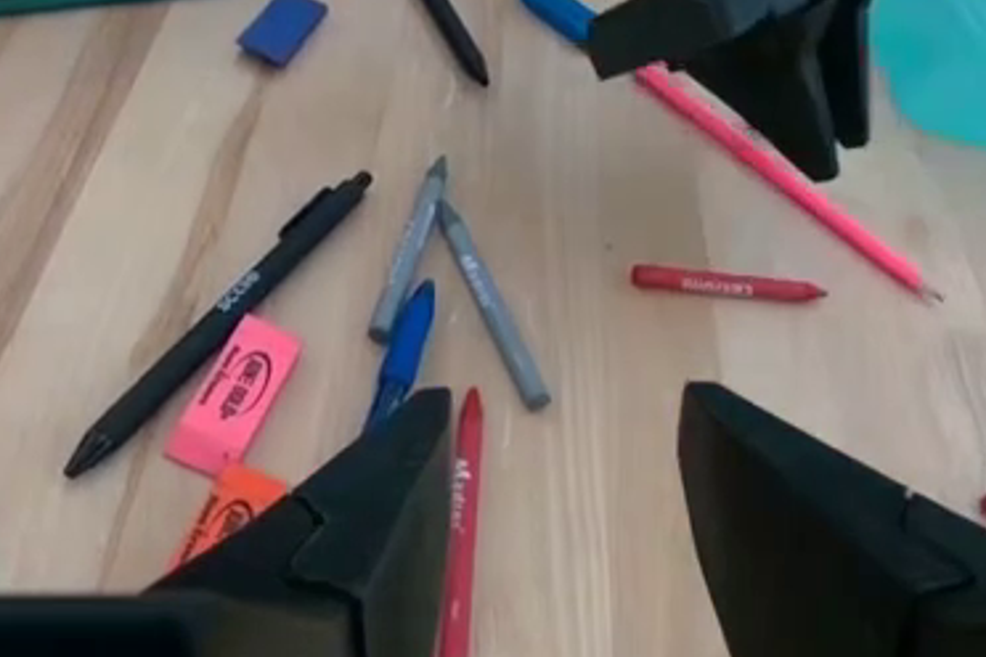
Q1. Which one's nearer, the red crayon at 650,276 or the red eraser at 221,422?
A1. The red eraser.

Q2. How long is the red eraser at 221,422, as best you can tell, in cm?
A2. 4.9cm.

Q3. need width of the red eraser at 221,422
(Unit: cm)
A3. 2.0cm.

